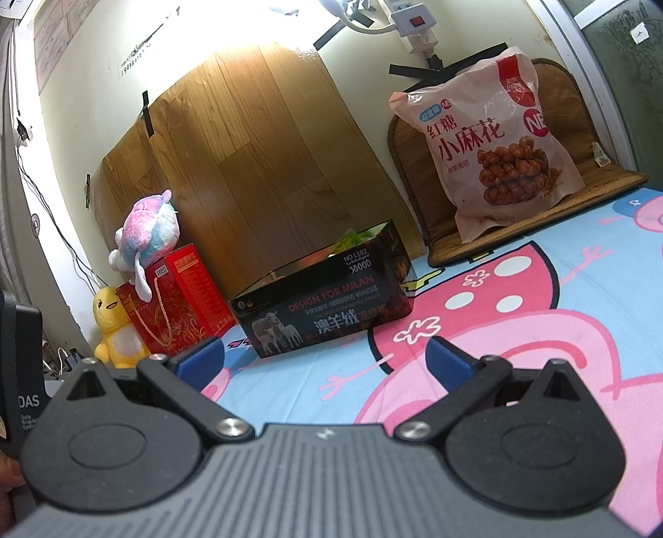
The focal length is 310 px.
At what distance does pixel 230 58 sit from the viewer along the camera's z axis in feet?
1.518

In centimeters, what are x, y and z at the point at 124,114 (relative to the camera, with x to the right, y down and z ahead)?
(-49.0, -37.4, 57.5)

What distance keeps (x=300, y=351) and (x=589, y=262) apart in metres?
0.302

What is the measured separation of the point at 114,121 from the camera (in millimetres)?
589

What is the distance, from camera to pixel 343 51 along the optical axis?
0.430m

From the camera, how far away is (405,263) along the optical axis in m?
0.353

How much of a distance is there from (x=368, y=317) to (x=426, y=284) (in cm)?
8.9

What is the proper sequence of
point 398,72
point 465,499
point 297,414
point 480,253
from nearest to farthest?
point 465,499
point 297,414
point 480,253
point 398,72

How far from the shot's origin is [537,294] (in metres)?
0.196

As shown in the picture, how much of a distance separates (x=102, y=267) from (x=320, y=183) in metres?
0.727

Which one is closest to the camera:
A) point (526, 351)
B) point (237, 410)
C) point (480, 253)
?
point (526, 351)

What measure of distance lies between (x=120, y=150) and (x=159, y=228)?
294 mm

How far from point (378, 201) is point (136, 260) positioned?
44.7 centimetres

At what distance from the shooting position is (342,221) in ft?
1.700

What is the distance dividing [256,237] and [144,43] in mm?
574

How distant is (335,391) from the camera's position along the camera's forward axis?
22.8 cm

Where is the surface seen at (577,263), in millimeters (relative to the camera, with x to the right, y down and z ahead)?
(210, -2, 194)

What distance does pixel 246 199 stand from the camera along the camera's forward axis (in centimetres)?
54.0

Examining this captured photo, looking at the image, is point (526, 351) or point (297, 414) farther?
point (297, 414)

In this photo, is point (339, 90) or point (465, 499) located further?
point (339, 90)

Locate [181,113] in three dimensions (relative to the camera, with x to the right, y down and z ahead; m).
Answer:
(-0.291, -0.312, 0.525)

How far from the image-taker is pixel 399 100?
0.380 metres

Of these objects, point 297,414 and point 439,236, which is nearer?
point 297,414
